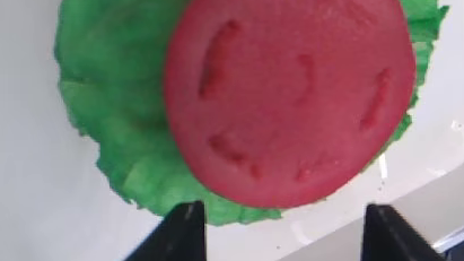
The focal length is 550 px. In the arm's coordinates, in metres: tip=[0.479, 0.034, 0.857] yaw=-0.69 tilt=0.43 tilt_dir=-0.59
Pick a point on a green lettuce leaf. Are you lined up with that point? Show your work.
Green lettuce leaf: at (133, 0)
Where the gripper would land: (222, 150)
Error right in the image: about -0.019 m
Error up in the image: about 0.042 m
Image right, in the arm's axes = (cos(yaw), sin(yaw)) = (cos(-0.69), sin(-0.69)) = (0.771, -0.637)
Image up, in the arm's axes = (-sin(yaw), cos(yaw)) = (0.637, 0.771)
Move = error right * image right + error up * image up = -0.019 * (0.771, -0.637) + 0.042 * (0.637, 0.771) = (0.012, 0.044) m
Target = tip + move = (0.479, 0.034) + (0.012, 0.044) = (0.491, 0.078) m
Distance to move = sqrt(0.012^2 + 0.044^2) = 0.046 m
Lined up (within 0.02 m)? 0.046 >= 0.02, so no
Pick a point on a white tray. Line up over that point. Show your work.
White tray: at (9, 78)
Where the gripper would land: (222, 150)
Error right in the image: about -0.051 m
Error up in the image: about 0.020 m
Image right, in the arm's axes = (cos(yaw), sin(yaw)) = (cos(-0.69), sin(-0.69)) = (0.771, -0.637)
Image up, in the arm's axes = (-sin(yaw), cos(yaw)) = (0.637, 0.771)
Move = error right * image right + error up * image up = -0.051 * (0.771, -0.637) + 0.020 * (0.637, 0.771) = (-0.027, 0.048) m
Target = tip + move = (0.479, 0.034) + (-0.027, 0.048) = (0.452, 0.082) m
Distance to move = sqrt((-0.027)^2 + 0.048^2) = 0.055 m
Lined up before the move (within 0.02 m)? 0.055 >= 0.02, so no
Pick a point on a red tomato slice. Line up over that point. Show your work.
Red tomato slice: at (291, 72)
Where the gripper would land: (222, 150)
Error right in the image: about 0.020 m
Error up in the image: about 0.021 m
Image right, in the arm's axes = (cos(yaw), sin(yaw)) = (cos(-0.69), sin(-0.69)) = (0.771, -0.637)
Image up, in the arm's axes = (-sin(yaw), cos(yaw)) = (0.637, 0.771)
Move = error right * image right + error up * image up = 0.020 * (0.771, -0.637) + 0.021 * (0.637, 0.771) = (0.029, 0.003) m
Target = tip + move = (0.479, 0.034) + (0.029, 0.003) = (0.508, 0.037) m
Distance to move = sqrt(0.029^2 + 0.003^2) = 0.029 m
Lined up before the move (within 0.02 m)? 0.029 >= 0.02, so no
